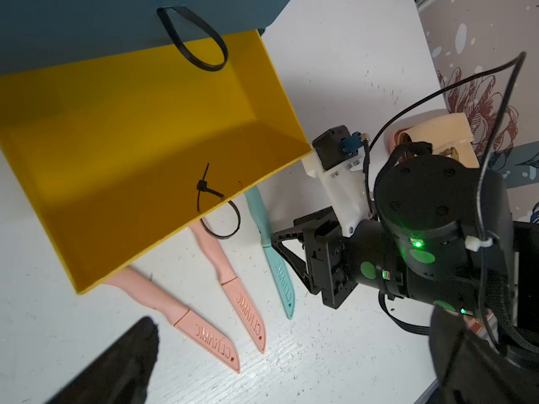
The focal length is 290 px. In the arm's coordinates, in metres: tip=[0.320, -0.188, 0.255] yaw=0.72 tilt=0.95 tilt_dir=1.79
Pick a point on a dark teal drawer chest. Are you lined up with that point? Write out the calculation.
Dark teal drawer chest: at (87, 1)
Spot straight below the gripper: (160, 286)
Gap right in the image: about -0.081 m
Gap up in the image: about 0.123 m
Image right, in the arm's axes = (cos(yaw), sin(yaw)) = (cos(0.72), sin(0.72)) = (0.752, 0.659)
Image up, in the arm's axes = (-sin(yaw), cos(yaw)) = (-0.659, 0.752)
Move = gap right * image right + gap up * image up = -0.081 * (0.752, 0.659) + 0.123 * (-0.659, 0.752) = (-0.142, 0.039) m
Target = tip + move = (0.320, -0.188) + (-0.142, 0.039) = (0.178, -0.149) m
Length of the move = sqrt((-0.142)^2 + 0.039^2) = 0.147 m
Lined up (within 0.02 m)? 0.147 >= 0.02, so no
